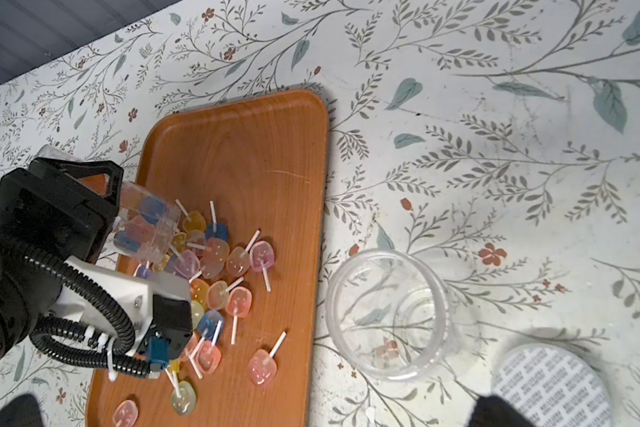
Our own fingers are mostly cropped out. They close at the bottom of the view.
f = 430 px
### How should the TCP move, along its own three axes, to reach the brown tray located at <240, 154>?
0.024 metres left; 0.077 metres down; 0.311 metres forward

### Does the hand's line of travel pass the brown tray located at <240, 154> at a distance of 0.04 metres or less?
No

